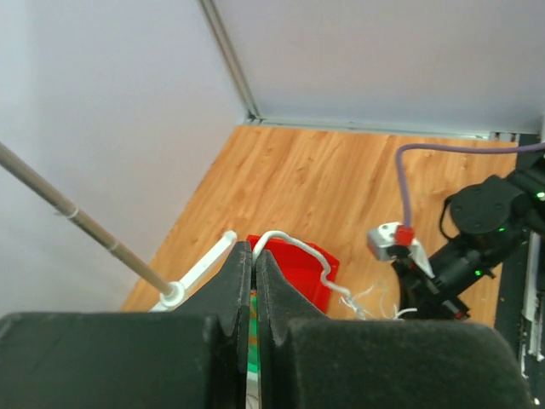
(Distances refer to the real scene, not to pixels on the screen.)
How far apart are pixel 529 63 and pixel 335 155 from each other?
417 mm

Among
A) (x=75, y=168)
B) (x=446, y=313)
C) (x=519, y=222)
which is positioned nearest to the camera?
(x=519, y=222)

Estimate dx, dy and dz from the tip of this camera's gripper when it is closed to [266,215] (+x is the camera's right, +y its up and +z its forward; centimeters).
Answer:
(-0.6, -0.5, 70.6)

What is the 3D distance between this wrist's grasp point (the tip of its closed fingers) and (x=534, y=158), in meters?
0.424

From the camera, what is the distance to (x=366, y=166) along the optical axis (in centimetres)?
85.7

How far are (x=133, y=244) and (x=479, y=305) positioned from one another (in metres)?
0.692

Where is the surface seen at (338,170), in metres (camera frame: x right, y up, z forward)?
(0.154, 0.079, 0.875)

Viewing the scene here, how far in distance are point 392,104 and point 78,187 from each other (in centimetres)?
74.6

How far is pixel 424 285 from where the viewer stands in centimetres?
43.0

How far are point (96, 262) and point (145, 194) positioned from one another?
182mm

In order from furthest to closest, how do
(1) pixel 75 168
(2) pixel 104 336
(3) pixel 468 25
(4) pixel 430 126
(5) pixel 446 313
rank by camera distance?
(4) pixel 430 126
(3) pixel 468 25
(1) pixel 75 168
(5) pixel 446 313
(2) pixel 104 336

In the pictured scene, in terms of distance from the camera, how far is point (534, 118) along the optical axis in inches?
32.33

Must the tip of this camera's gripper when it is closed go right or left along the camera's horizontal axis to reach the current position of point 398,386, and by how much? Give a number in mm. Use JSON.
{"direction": "right", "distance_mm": 18}

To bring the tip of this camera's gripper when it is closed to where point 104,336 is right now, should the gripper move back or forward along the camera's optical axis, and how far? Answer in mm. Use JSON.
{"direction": "back", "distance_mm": 117}

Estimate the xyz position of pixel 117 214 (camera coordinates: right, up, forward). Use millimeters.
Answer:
(-331, -21, 772)

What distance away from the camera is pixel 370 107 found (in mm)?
968

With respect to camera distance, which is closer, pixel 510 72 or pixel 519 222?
pixel 519 222

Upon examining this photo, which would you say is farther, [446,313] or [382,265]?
[382,265]

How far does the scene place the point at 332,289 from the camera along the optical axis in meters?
0.699

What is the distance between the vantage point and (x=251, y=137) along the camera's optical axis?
1047 mm

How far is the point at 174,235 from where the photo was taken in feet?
2.965

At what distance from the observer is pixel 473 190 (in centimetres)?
40.4

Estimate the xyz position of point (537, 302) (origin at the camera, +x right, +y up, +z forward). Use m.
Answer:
(0.416, -0.153, 0.589)

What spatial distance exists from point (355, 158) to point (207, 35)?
1.602 feet

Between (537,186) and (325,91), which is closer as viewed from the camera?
(537,186)

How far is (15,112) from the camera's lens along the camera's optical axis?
0.567 m

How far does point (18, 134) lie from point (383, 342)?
2.291 ft
